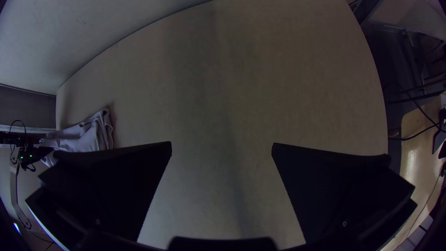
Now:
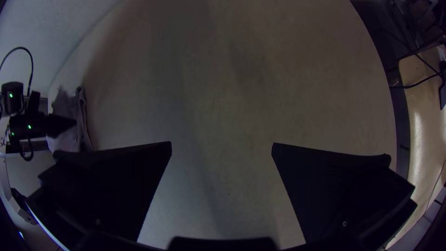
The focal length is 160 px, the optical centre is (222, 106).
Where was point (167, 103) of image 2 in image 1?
[215, 157]
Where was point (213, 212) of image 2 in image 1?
[242, 237]
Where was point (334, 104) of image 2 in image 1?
hidden
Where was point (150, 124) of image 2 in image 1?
[195, 170]
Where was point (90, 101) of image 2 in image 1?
[117, 128]
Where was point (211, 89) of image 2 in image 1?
[258, 153]
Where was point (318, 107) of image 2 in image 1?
hidden
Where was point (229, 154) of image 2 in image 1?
[264, 201]
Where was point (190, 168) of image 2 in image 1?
[230, 208]
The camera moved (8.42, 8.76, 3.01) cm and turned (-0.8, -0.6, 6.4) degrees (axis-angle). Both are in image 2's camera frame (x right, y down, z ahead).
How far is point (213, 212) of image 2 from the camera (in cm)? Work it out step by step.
Same point in image 1: (242, 237)
Lens distortion: too large to triangulate
Estimated depth ~ 20.6 cm
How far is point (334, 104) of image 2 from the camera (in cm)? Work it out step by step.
Same point in image 1: hidden, so can't triangulate
Estimated depth ~ 17.2 cm
